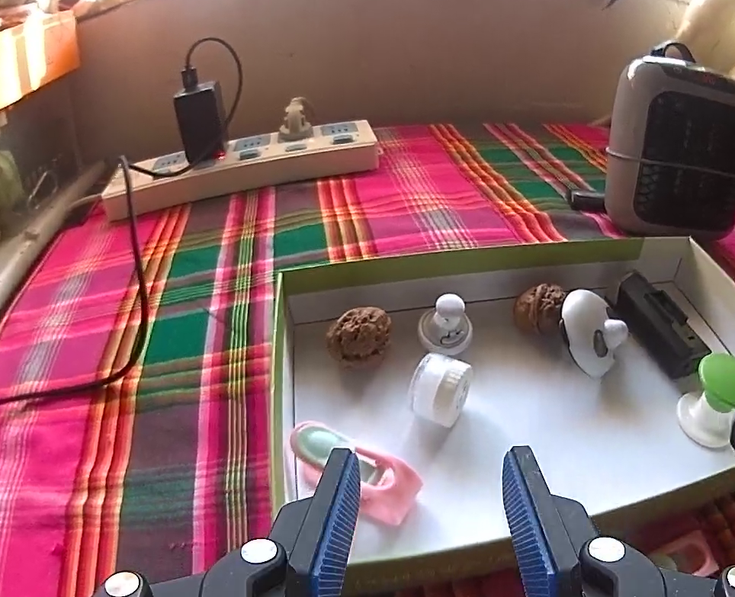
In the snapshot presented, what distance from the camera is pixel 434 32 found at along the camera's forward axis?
49.0 centimetres

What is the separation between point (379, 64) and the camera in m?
0.511

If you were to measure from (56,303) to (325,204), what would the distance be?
8.59 inches

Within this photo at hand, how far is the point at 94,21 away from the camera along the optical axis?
435 mm

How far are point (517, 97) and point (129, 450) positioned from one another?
21.86 inches

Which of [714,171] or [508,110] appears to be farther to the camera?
[508,110]

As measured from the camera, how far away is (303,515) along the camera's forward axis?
0.088 m

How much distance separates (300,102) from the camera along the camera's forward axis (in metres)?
0.424

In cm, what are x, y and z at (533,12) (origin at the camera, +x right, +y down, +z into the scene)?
(18.7, -35.5, 47.1)

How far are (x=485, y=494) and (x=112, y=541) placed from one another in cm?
15.5

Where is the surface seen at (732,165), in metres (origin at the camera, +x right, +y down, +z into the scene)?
(0.247, -0.101, 0.245)

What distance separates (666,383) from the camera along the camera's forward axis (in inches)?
7.62

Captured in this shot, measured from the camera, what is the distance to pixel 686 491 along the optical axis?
4.79 inches

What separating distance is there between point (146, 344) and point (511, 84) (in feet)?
1.650

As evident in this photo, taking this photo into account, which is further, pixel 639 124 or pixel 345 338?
pixel 639 124

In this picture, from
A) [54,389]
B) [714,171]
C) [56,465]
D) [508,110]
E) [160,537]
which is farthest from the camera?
[508,110]

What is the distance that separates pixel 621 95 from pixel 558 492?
0.252 meters

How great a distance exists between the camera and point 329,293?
23.6 centimetres

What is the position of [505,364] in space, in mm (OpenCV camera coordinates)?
(65, 31, 213)

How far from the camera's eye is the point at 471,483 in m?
0.167

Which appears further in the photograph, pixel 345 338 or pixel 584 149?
pixel 584 149

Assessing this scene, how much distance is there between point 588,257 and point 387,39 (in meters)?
0.395

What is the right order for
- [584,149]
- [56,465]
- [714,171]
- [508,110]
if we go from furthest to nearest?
[508,110], [584,149], [714,171], [56,465]
